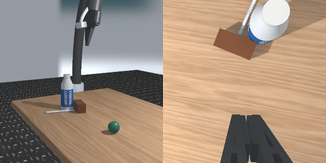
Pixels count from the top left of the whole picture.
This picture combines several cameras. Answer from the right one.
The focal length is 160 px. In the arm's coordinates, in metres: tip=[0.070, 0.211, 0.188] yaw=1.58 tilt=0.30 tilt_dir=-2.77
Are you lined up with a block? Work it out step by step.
Block: pixel (235, 44)
Spot straight below the gripper: (242, 70)
Error right in the picture ~ -0.016 m
Error up in the picture ~ 0.052 m
Picture right, in the arm's axes = (cos(yaw), sin(yaw)) = (cos(1.58), sin(1.58)) = (-0.009, 1.000)
Picture up, in the arm's axes = (-sin(yaw), cos(yaw)) = (-1.000, -0.009)
Move = error right * picture right + error up * picture up = -0.016 * (-0.009, 1.000) + 0.052 * (-1.000, -0.009) = (-0.052, -0.016) m
New position = tip + move = (0.070, 0.211) + (-0.052, -0.016) = (0.018, 0.195) m
Distance to move = sqrt((-0.052)**2 + (-0.016)**2) = 0.054 m
Lined up (within 0.02 m)? 0.054 >= 0.02, so no
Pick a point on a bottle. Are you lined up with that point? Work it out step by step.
Bottle: pixel (270, 19)
Spot straight below the gripper: (242, 70)
Error right in the picture ~ 0.029 m
Error up in the picture ~ 0.072 m
Picture right, in the arm's axes = (cos(yaw), sin(yaw)) = (cos(1.58), sin(1.58)) = (-0.009, 1.000)
Picture up, in the arm's axes = (-sin(yaw), cos(yaw)) = (-1.000, -0.009)
Move = error right * picture right + error up * picture up = 0.029 * (-0.009, 1.000) + 0.072 * (-1.000, -0.009) = (-0.072, 0.028) m
New position = tip + move = (0.070, 0.211) + (-0.072, 0.028) = (-0.002, 0.239) m
Distance to move = sqrt((-0.072)**2 + 0.028**2) = 0.077 m
Lined up (within 0.02 m)? 0.077 >= 0.02, so no
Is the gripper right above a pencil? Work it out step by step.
Pencil: pixel (252, 6)
Spot straight below the gripper: (242, 70)
Error right in the picture ~ 0.016 m
Error up in the picture ~ 0.130 m
Picture right, in the arm's axes = (cos(yaw), sin(yaw)) = (cos(1.58), sin(1.58)) = (-0.009, 1.000)
Picture up, in the arm's axes = (-sin(yaw), cos(yaw)) = (-1.000, -0.009)
Move = error right * picture right + error up * picture up = 0.016 * (-0.009, 1.000) + 0.130 * (-1.000, -0.009) = (-0.130, 0.015) m
New position = tip + move = (0.070, 0.211) + (-0.130, 0.015) = (-0.060, 0.226) m
Distance to move = sqrt((-0.130)**2 + 0.015**2) = 0.131 m
Lined up (within 0.02 m)? 0.131 >= 0.02, so no
